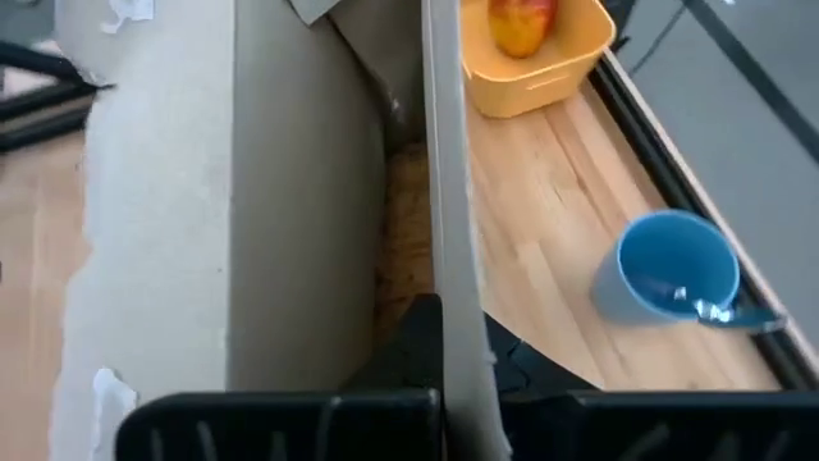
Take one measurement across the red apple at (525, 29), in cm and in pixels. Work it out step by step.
Physical span ~ 6.3 cm
Edges: (490, 29), (549, 29)
Apparent span = 549 - 490 = 59 px
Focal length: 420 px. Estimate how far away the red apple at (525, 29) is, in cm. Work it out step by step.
Distance from the camera = focal length * physical span / apparent span = 420 * 6.3 / 59 = 44.8 cm
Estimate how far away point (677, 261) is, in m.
0.330
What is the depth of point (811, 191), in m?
1.257
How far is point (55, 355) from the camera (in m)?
0.419
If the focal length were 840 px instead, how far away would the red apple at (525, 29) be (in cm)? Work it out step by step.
Distance from the camera = focal length * physical span / apparent span = 840 * 6.3 / 59 = 89.7 cm
